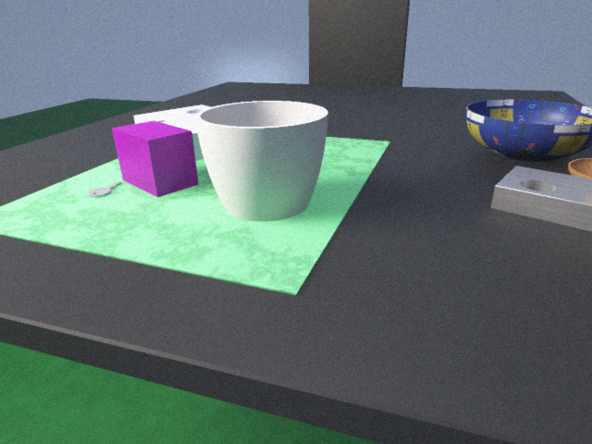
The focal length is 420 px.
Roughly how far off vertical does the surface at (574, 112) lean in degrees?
7 deg

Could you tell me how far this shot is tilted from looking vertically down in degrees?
64 deg

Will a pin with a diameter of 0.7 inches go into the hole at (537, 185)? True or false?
true

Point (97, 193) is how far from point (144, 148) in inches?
3.2 inches

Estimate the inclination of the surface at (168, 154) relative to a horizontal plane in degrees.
90 deg

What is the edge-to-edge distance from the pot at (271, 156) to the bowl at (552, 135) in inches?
9.9 inches

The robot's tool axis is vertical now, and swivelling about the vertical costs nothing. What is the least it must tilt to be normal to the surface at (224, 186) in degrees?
75 deg

